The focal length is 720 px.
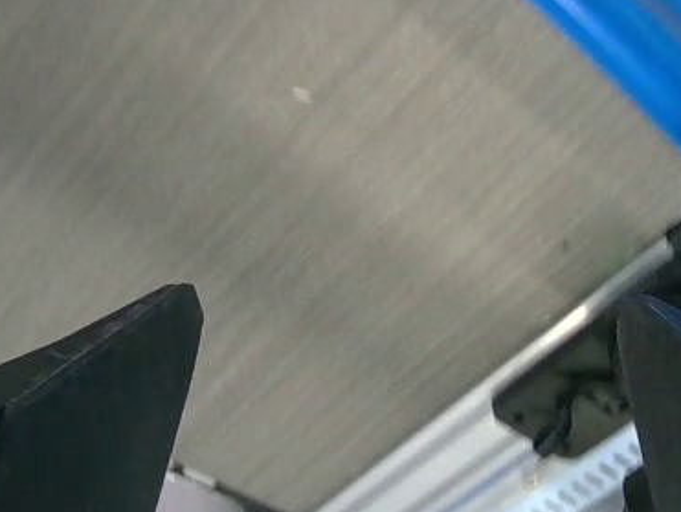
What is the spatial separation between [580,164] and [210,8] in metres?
0.164

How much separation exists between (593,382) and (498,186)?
132 mm

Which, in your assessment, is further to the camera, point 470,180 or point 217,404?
point 217,404

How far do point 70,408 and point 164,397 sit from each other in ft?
0.117

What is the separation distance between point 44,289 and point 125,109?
0.339ft

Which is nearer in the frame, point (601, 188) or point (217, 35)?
point (217, 35)

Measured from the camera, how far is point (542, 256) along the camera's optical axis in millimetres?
330

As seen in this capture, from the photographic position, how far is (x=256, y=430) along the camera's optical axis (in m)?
0.399

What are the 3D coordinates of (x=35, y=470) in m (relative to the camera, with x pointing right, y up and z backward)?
(-0.036, -0.026, -0.091)

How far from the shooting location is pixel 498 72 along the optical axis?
0.907 feet

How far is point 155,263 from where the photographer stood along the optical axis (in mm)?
334

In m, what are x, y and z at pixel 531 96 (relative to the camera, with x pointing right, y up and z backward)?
(0.077, 0.065, -0.283)

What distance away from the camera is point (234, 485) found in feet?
1.398

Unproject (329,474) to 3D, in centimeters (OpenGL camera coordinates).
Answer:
(-0.5, -12.5, -42.1)

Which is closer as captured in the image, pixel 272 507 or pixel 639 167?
pixel 639 167

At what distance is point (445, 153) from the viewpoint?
0.298 m

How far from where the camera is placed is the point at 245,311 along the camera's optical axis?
35.0 cm

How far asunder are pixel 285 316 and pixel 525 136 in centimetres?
14.2

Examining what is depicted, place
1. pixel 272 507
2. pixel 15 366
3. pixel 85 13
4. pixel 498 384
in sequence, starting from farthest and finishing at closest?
pixel 272 507 > pixel 498 384 > pixel 85 13 > pixel 15 366

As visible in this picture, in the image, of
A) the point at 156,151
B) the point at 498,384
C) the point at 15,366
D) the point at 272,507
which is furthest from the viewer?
the point at 272,507

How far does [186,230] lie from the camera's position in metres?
0.323

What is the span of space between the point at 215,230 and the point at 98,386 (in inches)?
8.61

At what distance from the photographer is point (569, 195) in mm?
310
